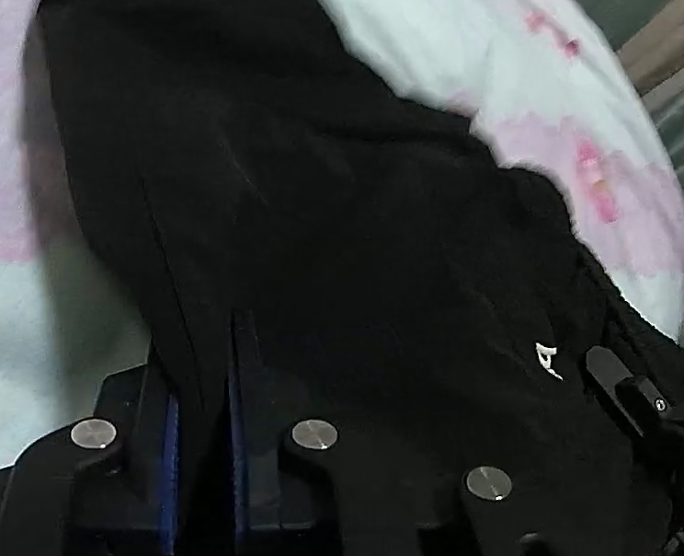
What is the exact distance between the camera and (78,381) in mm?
119

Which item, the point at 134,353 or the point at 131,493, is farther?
the point at 134,353

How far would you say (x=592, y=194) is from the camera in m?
0.45

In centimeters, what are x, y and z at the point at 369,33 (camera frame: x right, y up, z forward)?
(1.9, 13.2, 29.2)

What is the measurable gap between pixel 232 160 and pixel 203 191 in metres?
0.02

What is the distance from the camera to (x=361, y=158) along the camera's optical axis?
0.20 meters

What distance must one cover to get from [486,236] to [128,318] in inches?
5.97

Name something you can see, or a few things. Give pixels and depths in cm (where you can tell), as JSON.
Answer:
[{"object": "small white logo", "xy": [545, 358]}, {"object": "black soft-fabric pants", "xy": [301, 147], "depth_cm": 18.6}]

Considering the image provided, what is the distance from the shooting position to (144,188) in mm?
131

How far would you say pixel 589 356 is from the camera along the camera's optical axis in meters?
0.21

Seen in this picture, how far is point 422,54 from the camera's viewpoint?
321 millimetres

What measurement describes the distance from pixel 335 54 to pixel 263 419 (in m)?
0.17

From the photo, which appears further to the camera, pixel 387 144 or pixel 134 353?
pixel 387 144

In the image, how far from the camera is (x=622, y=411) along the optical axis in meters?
0.20

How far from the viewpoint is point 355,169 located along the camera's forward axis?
0.645 feet

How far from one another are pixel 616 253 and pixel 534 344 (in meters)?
0.30

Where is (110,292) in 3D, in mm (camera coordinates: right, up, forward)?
(-58, -5, 134)

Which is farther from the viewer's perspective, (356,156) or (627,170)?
(627,170)
